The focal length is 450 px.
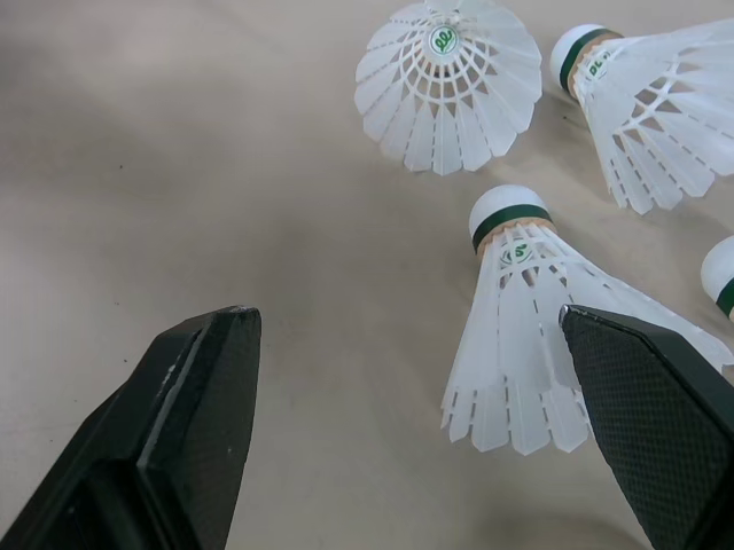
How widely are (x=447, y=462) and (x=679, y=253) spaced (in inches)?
4.11

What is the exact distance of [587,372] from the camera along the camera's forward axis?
9.1cm

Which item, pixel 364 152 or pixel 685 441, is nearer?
pixel 685 441

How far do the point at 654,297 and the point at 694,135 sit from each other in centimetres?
5.6

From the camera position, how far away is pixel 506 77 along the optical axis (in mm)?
171

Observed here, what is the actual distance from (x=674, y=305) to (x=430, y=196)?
88 millimetres

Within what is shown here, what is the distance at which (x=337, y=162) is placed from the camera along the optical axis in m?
0.180

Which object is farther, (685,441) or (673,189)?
(673,189)

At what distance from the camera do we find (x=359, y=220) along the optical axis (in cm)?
16.4

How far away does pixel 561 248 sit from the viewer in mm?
123

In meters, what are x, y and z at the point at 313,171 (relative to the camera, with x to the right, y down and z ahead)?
(-0.022, -0.043, 0.178)

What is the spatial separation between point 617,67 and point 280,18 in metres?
0.165

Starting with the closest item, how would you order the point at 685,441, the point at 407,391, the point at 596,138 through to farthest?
the point at 685,441 < the point at 407,391 < the point at 596,138

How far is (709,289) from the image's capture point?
13.9 cm

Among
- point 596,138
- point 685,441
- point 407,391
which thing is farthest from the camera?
point 596,138

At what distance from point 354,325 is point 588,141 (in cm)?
11.9

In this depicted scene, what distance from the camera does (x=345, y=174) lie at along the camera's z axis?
17.6 cm

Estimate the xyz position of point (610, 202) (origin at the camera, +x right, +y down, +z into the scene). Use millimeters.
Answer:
(87, -28, 160)

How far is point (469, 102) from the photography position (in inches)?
7.07

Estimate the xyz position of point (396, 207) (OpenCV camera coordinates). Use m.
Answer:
(0.010, -0.026, 0.166)

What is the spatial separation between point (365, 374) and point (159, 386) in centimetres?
7.7

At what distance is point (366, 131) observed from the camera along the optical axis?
186 mm
